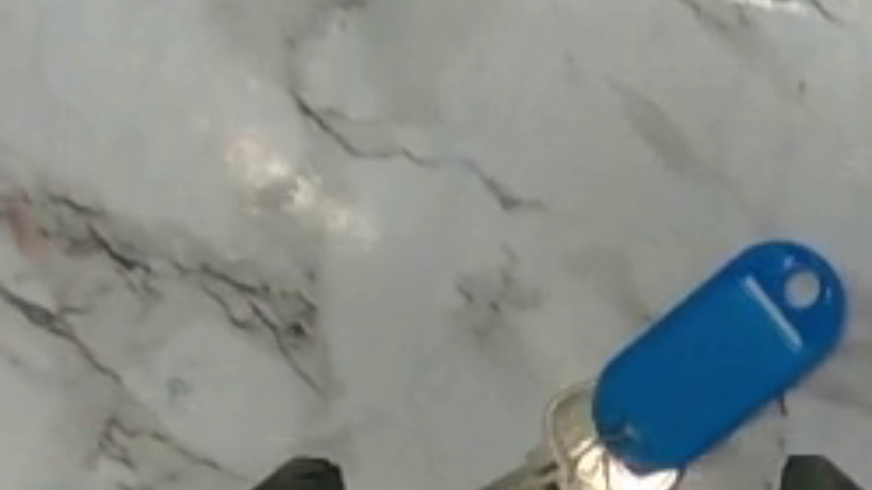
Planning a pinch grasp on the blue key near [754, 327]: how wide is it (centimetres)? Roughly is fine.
Close to 2 centimetres.
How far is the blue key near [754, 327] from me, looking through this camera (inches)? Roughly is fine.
It's 9 inches away.
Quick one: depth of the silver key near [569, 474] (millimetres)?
I'd say 243 millimetres.
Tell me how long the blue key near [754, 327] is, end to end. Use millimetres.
About 48 millimetres, I think.
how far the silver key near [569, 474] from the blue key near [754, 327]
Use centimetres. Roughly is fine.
Straight line: 4 centimetres.
